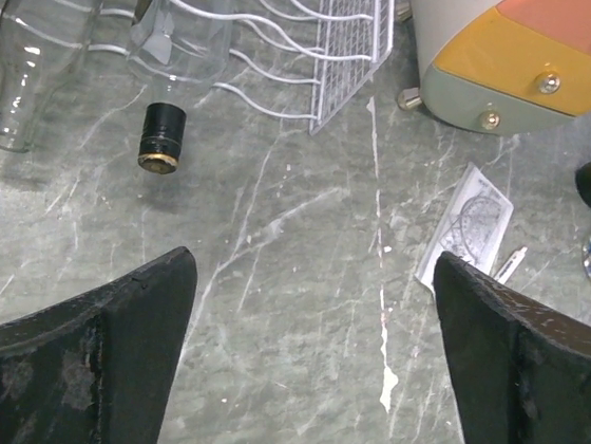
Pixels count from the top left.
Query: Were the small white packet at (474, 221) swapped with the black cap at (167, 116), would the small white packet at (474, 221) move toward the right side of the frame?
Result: no
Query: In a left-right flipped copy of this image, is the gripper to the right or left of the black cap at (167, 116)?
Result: left
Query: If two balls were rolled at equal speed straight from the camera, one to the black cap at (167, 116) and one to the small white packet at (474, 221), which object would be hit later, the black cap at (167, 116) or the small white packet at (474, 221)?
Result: the small white packet
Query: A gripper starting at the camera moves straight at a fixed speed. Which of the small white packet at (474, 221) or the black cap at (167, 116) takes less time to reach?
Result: the black cap
